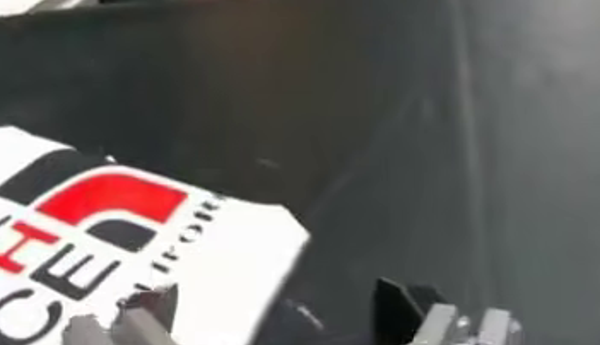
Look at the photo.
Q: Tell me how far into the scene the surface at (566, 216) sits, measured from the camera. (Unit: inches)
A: ~9.8 inches
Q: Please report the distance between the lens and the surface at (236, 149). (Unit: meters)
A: ~0.336 meters
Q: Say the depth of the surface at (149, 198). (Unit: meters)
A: ~0.302 meters
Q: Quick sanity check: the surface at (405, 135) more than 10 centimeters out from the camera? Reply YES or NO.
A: YES
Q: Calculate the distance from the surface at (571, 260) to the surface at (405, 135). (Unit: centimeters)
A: ~11.2 centimeters
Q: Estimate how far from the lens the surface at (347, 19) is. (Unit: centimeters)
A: ~44.7 centimeters
